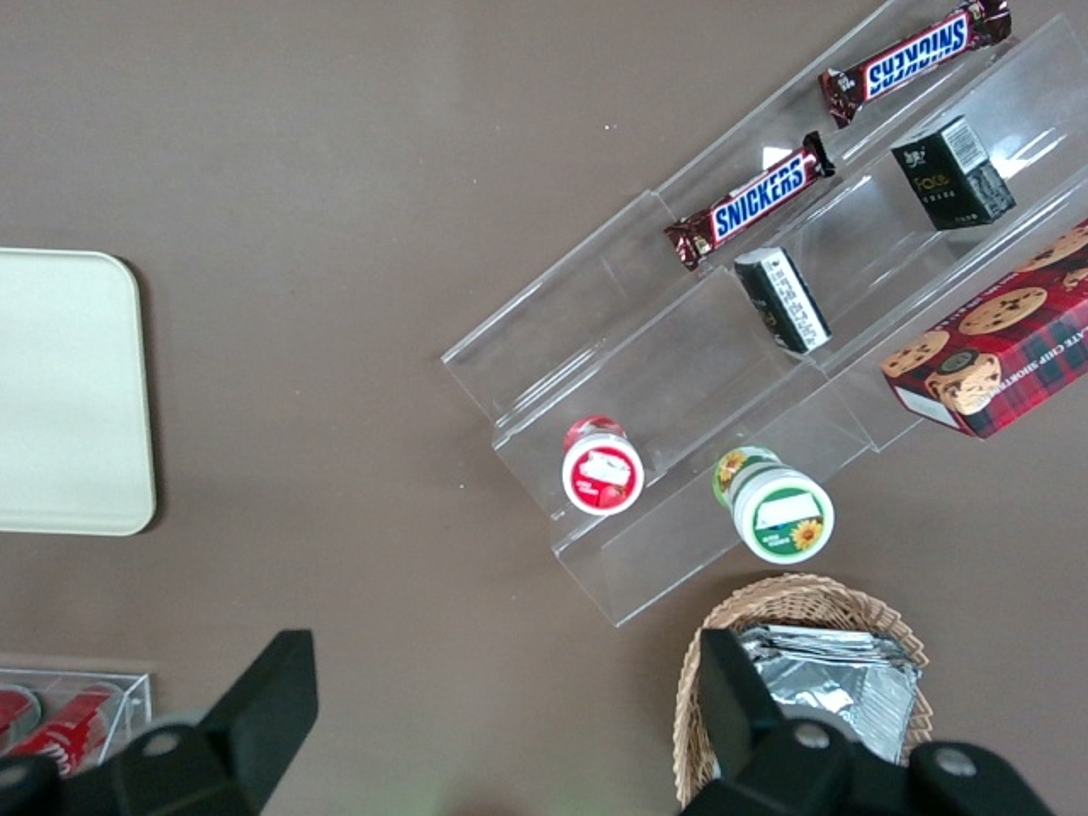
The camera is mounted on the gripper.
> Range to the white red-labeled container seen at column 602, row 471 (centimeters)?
40.4 centimetres
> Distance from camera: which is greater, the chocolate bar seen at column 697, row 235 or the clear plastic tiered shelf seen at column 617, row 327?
the clear plastic tiered shelf
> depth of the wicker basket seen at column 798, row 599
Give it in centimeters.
62.0 centimetres
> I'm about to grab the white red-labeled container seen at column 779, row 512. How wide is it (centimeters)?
4.6 centimetres
